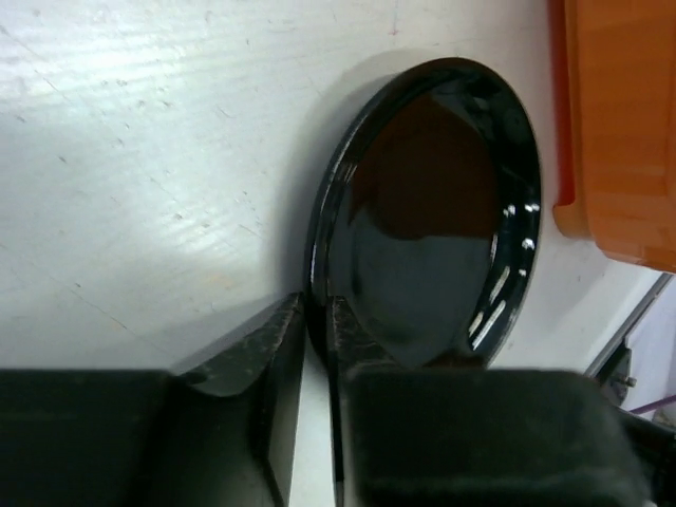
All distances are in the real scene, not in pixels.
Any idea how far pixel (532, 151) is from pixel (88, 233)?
18.6 centimeters
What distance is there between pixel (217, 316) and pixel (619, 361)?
44.6 centimeters
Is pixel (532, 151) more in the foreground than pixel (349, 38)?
no
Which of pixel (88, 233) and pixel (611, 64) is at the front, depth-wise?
pixel (88, 233)
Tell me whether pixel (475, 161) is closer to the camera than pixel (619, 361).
yes
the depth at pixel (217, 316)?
13.2 centimeters
